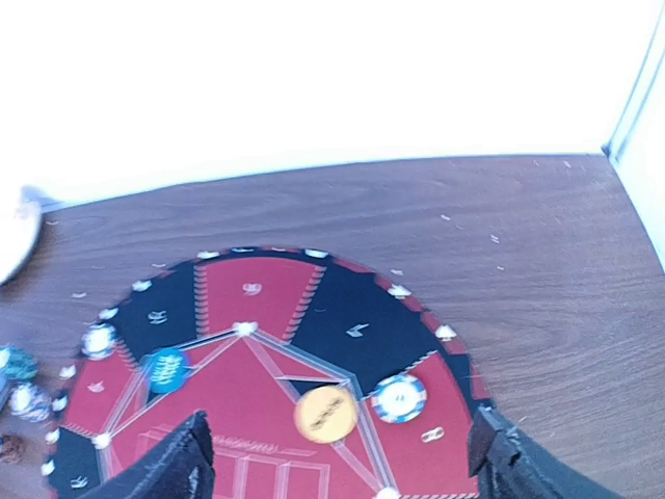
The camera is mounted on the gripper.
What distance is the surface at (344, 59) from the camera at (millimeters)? 347mm.
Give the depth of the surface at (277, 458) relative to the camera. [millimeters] 259mm.
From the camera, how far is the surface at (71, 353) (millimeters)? 338mm.
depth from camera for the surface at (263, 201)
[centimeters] 42.3cm.
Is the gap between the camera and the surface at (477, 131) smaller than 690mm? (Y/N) Y.
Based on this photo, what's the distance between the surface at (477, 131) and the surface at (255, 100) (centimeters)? 28.3cm.
